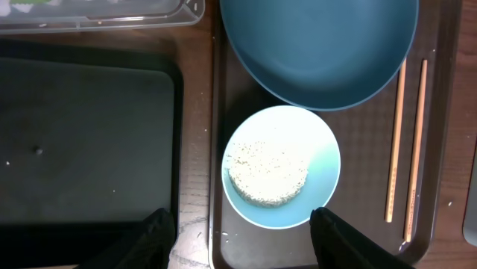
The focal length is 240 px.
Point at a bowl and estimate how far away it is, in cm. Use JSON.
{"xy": [303, 131], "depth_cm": 25.4}
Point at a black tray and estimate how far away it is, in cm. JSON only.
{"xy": [58, 235], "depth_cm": 23.7}
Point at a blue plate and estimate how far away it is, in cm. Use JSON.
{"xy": [322, 48], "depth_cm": 27.3}
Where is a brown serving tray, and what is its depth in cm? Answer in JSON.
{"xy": [247, 246], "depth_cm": 28.2}
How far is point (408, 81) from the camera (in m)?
0.304
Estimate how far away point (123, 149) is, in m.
0.242
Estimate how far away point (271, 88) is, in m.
0.229
